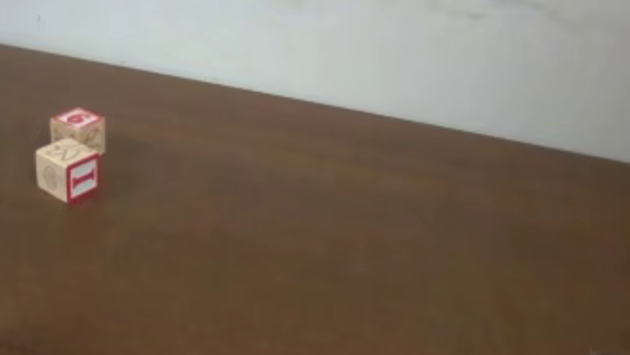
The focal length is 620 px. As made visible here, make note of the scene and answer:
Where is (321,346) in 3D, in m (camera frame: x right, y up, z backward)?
(0.003, -0.092, -0.344)

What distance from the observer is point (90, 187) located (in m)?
0.427

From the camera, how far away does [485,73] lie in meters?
0.604

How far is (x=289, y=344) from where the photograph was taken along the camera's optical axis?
1.118 feet

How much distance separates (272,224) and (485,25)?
294mm

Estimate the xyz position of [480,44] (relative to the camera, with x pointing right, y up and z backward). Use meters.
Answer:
(0.155, 0.125, -0.591)

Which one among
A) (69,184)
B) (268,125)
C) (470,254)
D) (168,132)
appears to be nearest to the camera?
(69,184)

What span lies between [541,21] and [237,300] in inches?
15.43

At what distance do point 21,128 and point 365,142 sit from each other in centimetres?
30.0

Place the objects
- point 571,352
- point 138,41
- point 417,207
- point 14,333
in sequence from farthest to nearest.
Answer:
point 138,41, point 417,207, point 571,352, point 14,333

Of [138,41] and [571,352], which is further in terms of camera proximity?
[138,41]

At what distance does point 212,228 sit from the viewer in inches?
16.60

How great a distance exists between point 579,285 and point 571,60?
0.802 ft

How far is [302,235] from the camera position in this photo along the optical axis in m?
0.433

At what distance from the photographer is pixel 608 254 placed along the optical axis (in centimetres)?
47.9

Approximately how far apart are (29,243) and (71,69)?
0.944ft

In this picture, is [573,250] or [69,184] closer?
[69,184]

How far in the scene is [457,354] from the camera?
35.9 cm

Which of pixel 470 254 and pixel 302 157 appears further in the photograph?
pixel 302 157

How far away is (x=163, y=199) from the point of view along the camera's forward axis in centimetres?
44.2

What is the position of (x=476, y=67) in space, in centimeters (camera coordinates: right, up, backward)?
(15.4, 10.6, -60.3)

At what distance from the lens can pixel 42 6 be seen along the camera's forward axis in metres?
0.621

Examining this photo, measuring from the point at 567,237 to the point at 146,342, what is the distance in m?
0.329
